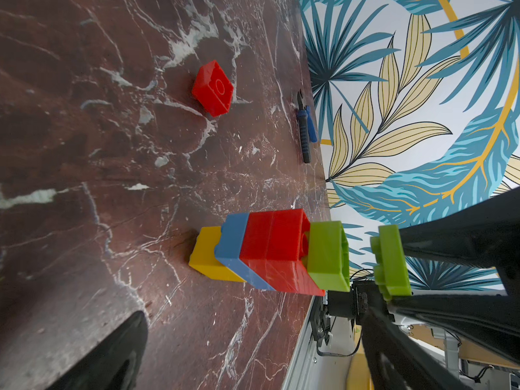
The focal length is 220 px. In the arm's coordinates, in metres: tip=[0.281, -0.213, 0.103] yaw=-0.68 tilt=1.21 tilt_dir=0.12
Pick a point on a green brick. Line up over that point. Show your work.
Green brick: at (391, 261)
Spot straight below the gripper: (130, 300)
Gap right in the image ≈ 0.043 m
Gap up in the image ≈ 0.022 m
Image right, in the arm's axes = (cos(yaw), sin(yaw)) = (cos(-0.68), sin(-0.68)) = (0.778, -0.629)
Image up, in the arm's axes = (-sin(yaw), cos(yaw)) = (0.629, 0.778)
Move = gap right × image right + gap up × image up = 0.043 × (0.778, -0.629) + 0.022 × (0.629, 0.778) = (0.047, -0.010) m
New position = tip + move = (0.281, -0.213) + (0.047, -0.010) = (0.328, -0.223) m
Length of the move = √(0.047² + (-0.010)²) = 0.048 m
Lined up before the move (within 0.02 m)? 0.048 ≥ 0.02, so no
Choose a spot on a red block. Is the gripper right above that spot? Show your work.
Red block: at (267, 251)
Spot straight below the gripper: (130, 300)
Gap right in the image ≈ 0.028 m
Gap up in the image ≈ 0.027 m
Image right, in the arm's axes = (cos(yaw), sin(yaw)) = (cos(-0.68), sin(-0.68)) = (0.778, -0.629)
Image up, in the arm's axes = (-sin(yaw), cos(yaw)) = (0.629, 0.778)
Move = gap right × image right + gap up × image up = 0.028 × (0.778, -0.629) + 0.027 × (0.629, 0.778) = (0.039, 0.003) m
New position = tip + move = (0.281, -0.213) + (0.039, 0.003) = (0.320, -0.210) m
Length of the move = √(0.039² + 0.003²) = 0.039 m
Lined up (within 0.02 m)? 0.039 ≥ 0.02, so no
